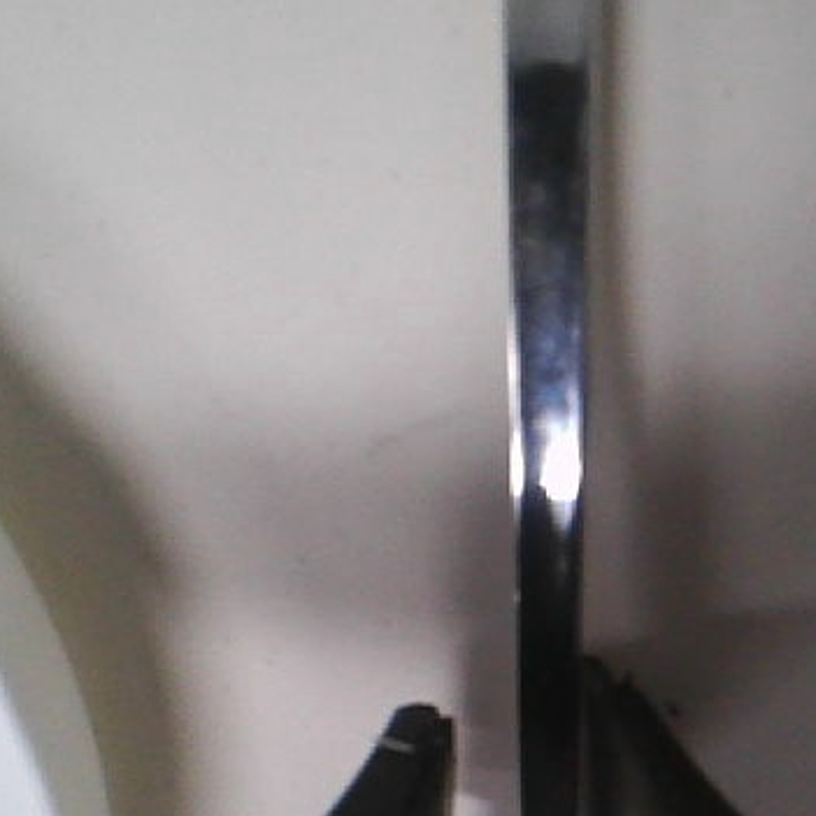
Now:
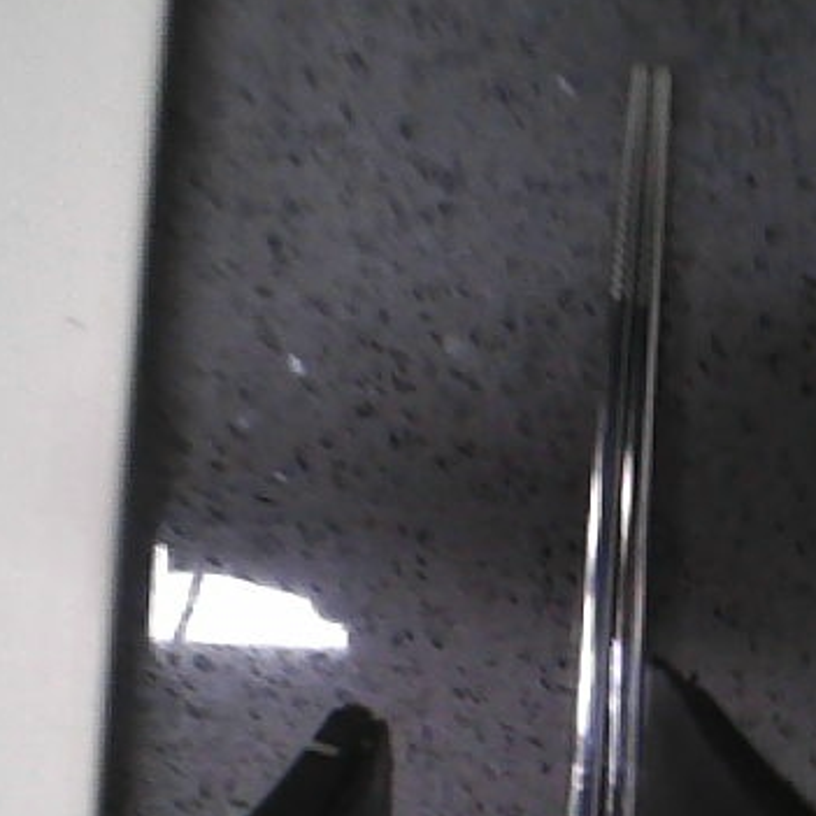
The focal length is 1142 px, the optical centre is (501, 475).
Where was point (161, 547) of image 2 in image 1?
out of view
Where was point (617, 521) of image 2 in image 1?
out of view
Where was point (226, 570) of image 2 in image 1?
out of view
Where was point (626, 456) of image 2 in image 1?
out of view
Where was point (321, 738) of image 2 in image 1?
on the gripper
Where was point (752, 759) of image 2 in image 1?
on the gripper
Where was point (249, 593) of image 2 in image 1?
out of view
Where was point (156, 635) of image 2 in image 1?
out of view
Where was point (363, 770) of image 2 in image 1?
on the gripper
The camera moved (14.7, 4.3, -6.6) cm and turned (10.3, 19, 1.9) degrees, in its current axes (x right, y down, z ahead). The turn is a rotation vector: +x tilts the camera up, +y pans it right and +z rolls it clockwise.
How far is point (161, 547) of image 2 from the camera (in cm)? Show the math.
Same point in image 1: out of view, so can't triangulate
Estimated depth ≈ 19.5 cm
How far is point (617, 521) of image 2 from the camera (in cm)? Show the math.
Same point in image 1: out of view, so can't triangulate
Estimated depth ≈ 19.9 cm
